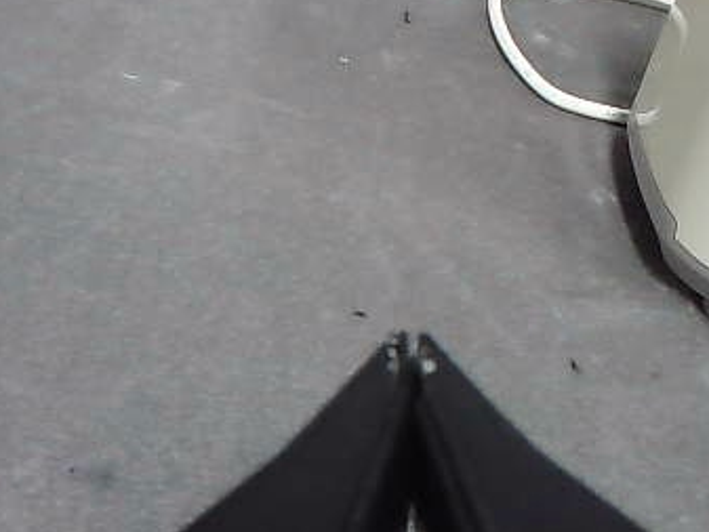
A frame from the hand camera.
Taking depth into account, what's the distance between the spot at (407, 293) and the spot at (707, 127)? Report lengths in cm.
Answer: Roughly 11.9cm
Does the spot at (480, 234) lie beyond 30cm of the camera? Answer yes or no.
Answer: Yes
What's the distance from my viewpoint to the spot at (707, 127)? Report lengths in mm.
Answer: Roughly 321mm
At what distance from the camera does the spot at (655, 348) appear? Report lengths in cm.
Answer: Roughly 32.7cm
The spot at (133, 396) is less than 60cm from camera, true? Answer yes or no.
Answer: Yes
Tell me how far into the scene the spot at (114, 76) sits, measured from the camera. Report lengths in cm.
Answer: Roughly 40.6cm
